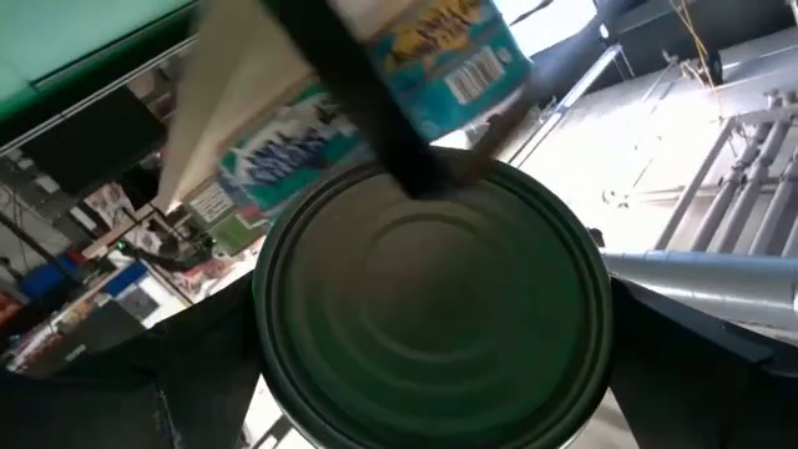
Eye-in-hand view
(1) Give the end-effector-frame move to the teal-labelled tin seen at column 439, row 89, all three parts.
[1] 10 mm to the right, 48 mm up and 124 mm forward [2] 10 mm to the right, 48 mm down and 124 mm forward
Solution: [1]
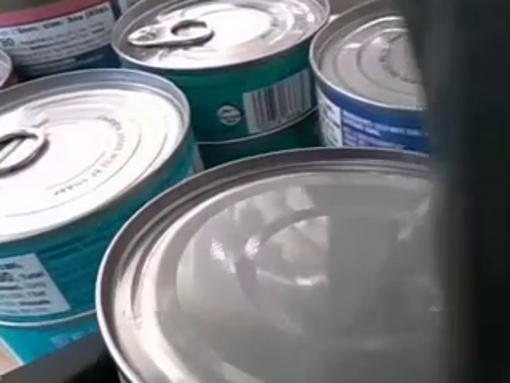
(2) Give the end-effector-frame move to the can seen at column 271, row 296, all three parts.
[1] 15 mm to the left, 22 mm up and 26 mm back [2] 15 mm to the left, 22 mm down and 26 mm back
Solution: [1]
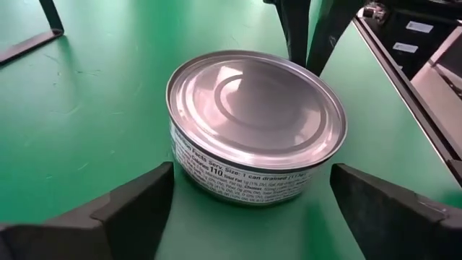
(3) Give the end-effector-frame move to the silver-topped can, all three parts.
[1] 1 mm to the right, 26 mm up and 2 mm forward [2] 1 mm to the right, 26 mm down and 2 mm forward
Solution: [1]
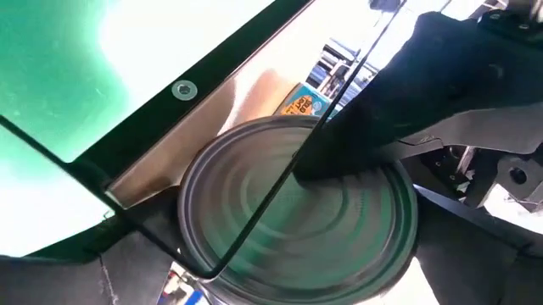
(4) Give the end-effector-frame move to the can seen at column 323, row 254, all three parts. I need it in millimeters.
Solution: 6 mm to the right, 4 mm down and 26 mm back
